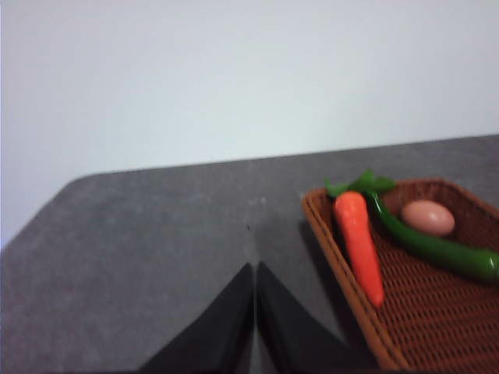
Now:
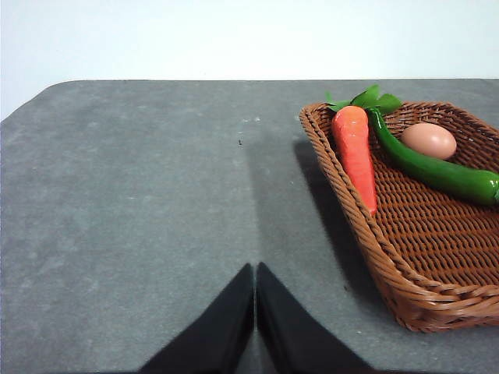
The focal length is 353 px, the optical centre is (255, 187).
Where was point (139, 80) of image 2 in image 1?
[152, 168]
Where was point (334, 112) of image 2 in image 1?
[334, 198]
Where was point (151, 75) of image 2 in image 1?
[162, 163]
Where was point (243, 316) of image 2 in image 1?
on the gripper
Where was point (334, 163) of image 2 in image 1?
[337, 256]
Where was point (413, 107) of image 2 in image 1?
[408, 185]
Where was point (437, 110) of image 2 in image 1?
[432, 186]
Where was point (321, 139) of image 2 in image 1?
[323, 229]
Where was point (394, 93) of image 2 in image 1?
[392, 161]
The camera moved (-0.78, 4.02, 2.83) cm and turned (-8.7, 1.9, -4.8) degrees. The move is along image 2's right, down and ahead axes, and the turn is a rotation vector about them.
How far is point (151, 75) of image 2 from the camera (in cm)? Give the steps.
Same point in image 1: (162, 163)
Lens distortion: small
With the camera's turn undone = (162, 163) rotated by (8.7, -1.9, 4.8) degrees = (152, 99)
Disparity in y = 99 - 75 = 24 px
Pixels from centre = 99 - 187 = -88 px
Depth = (focal length * move down - pixels from centre * move ahead) / disparity = (353 * 4.02 - (-88) * 2.83) / 24 = (1419.06 - (-249.04)) / 24 = 1668.1 / 24 = 69.5 cm
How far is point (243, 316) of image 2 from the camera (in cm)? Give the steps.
Same point in image 1: it moves with the camera, so can't triangulate
Estimated depth: about 9.4 cm
